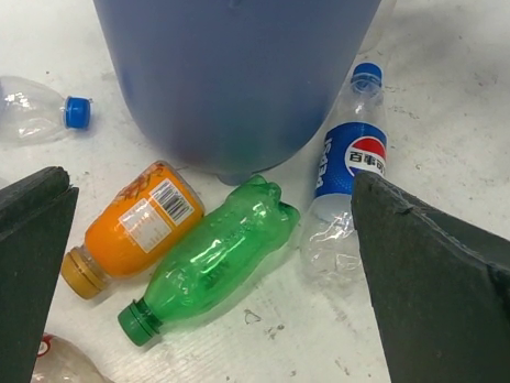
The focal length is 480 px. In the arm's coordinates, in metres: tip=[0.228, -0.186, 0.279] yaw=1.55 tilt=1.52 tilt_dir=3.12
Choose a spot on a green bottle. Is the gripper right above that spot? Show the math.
Green bottle: at (243, 231)
Spot straight below the gripper: (200, 354)
Error right in the picture ≈ 0.030 m
Error up in the picture ≈ 0.079 m
Picture right, in the arm's axes = (cos(yaw), sin(yaw)) = (cos(1.55), sin(1.55)) = (0.021, 1.000)
Picture up, in the arm's axes = (-sin(yaw), cos(yaw)) = (-1.000, 0.021)
Move = error right * picture right + error up * picture up = 0.030 * (0.021, 1.000) + 0.079 * (-1.000, 0.021) = (-0.078, 0.032) m
New position = tip + move = (0.228, -0.186) + (-0.078, 0.032) = (0.150, -0.154) m
Length of the move = sqrt((-0.078)^2 + 0.032^2) = 0.084 m
Lined up (within 0.02 m)? 0.084 >= 0.02, so no
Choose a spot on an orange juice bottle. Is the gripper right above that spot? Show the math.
Orange juice bottle: at (152, 212)
Spot straight below the gripper: (200, 354)
Error right in the picture ≈ -0.042 m
Error up in the picture ≈ 0.088 m
Picture right, in the arm's axes = (cos(yaw), sin(yaw)) = (cos(1.55), sin(1.55)) = (0.021, 1.000)
Picture up, in the arm's axes = (-sin(yaw), cos(yaw)) = (-1.000, 0.021)
Move = error right * picture right + error up * picture up = -0.042 * (0.021, 1.000) + 0.088 * (-1.000, 0.021) = (-0.089, -0.040) m
New position = tip + move = (0.228, -0.186) + (-0.089, -0.040) = (0.139, -0.226) m
Length of the move = sqrt((-0.089)^2 + (-0.040)^2) = 0.098 m
Lined up (within 0.02 m)? 0.098 >= 0.02, so no
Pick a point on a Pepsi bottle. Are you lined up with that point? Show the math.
Pepsi bottle: at (10, 108)
Spot straight below the gripper: (200, 354)
Error right in the picture ≈ -0.191 m
Error up in the picture ≈ 0.205 m
Picture right, in the arm's axes = (cos(yaw), sin(yaw)) = (cos(1.55), sin(1.55)) = (0.021, 1.000)
Picture up, in the arm's axes = (-sin(yaw), cos(yaw)) = (-1.000, 0.021)
Move = error right * picture right + error up * picture up = -0.191 * (0.021, 1.000) + 0.205 * (-1.000, 0.021) = (-0.209, -0.187) m
New position = tip + move = (0.228, -0.186) + (-0.209, -0.187) = (0.019, -0.373) m
Length of the move = sqrt((-0.209)^2 + (-0.187)^2) = 0.280 m
Lined up (within 0.02 m)? 0.280 >= 0.02, so no
